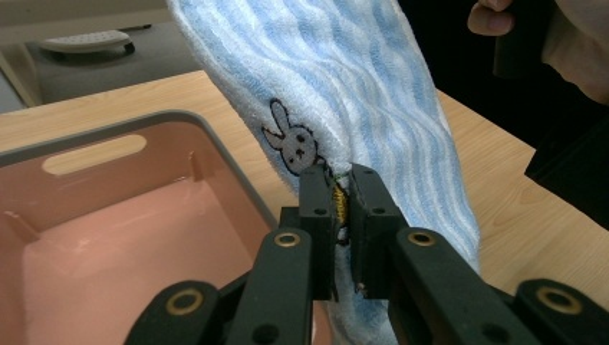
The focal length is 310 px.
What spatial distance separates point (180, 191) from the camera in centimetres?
34.5

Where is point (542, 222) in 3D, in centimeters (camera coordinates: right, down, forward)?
(27.4, 5.7, 35.7)

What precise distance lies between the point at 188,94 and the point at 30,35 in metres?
1.065

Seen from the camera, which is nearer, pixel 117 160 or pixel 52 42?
pixel 117 160

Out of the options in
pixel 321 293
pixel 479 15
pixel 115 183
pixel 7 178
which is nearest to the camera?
pixel 321 293

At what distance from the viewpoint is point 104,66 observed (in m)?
1.597

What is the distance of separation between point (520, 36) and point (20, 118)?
555 mm

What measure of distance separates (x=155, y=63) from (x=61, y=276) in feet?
5.414

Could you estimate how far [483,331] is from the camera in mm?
48

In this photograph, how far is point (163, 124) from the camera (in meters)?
0.304

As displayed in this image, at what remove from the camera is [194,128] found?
307 mm

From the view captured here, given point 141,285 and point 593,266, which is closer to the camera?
point 141,285

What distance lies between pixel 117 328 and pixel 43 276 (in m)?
0.087

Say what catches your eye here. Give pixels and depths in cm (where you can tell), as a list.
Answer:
- towel (372,114)
- slot handle (94,154): 37.6 cm
- tub (108,216): 31.6 cm

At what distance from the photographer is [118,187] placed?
319 millimetres

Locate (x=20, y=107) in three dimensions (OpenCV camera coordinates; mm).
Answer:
(-1091, -252, 1190)

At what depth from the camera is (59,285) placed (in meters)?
0.265

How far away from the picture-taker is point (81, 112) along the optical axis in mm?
431
